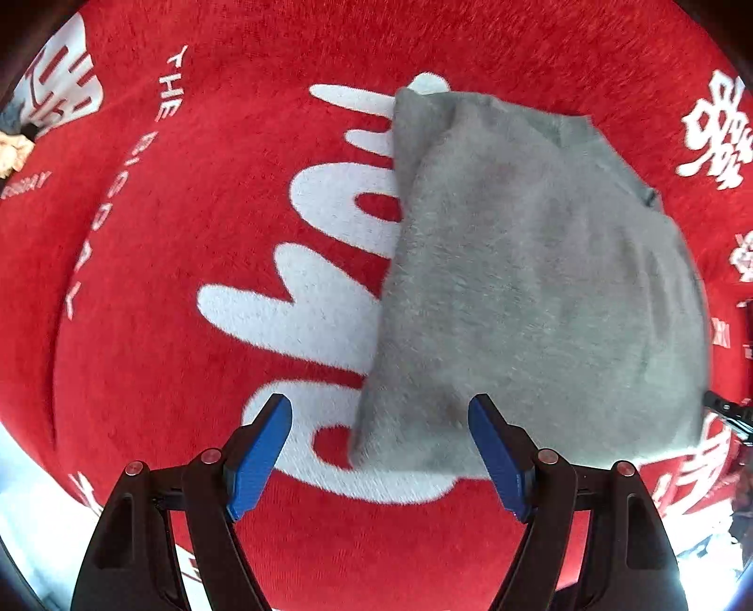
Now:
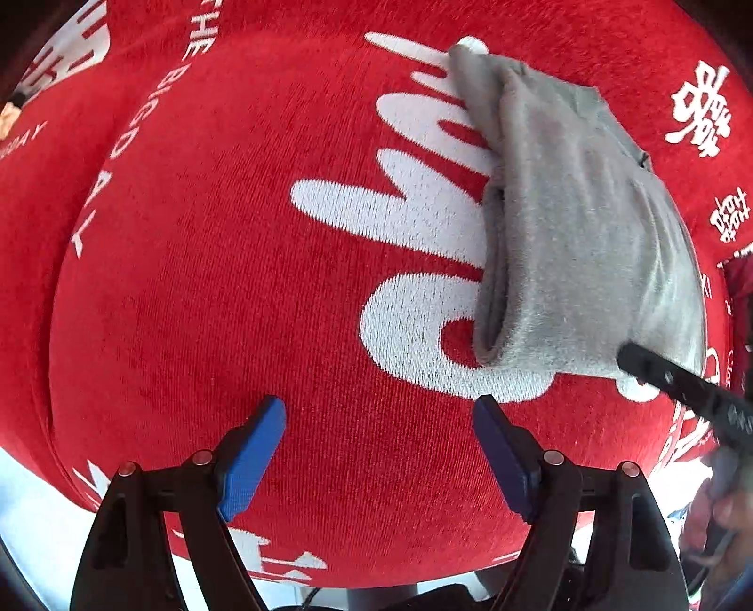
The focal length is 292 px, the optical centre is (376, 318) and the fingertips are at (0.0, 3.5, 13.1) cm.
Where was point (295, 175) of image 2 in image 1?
[202, 280]
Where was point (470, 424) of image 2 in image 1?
[344, 516]
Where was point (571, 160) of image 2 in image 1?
[516, 216]
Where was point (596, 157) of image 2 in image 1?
[567, 206]
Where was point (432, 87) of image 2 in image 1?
[364, 147]
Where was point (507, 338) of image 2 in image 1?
[366, 445]
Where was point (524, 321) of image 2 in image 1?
[386, 430]
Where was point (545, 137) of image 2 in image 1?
[481, 190]
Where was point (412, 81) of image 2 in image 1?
[343, 144]
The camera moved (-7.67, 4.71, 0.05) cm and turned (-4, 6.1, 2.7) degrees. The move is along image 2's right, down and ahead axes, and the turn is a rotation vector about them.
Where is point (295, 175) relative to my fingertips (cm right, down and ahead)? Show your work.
In image 1: (202, 280)
Lens distortion: too large to triangulate
Estimated depth ≈ 13.7 cm
Right of the camera ≈ -4.3 cm
Down from the camera ≈ -7.6 cm
Offset = (right, down, depth) - fingertips = (-4.3, -7.6, 13.7) - (0.0, 3.5, 13.1) = (-4.3, -11.1, 0.6) cm
Is that point where the fingertips would close? no
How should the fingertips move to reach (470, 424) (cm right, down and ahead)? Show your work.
In image 1: (344, 516)
Lens distortion: too large to triangulate
Estimated depth ≈ 14.0 cm
Right of the camera ≈ 4.9 cm
Down from the camera ≈ 5.6 cm
Offset = (right, down, depth) - fingertips = (4.9, 5.6, 14.0) - (0.0, 3.5, 13.1) = (4.9, 2.1, 0.9) cm
Is that point where the fingertips would close? no
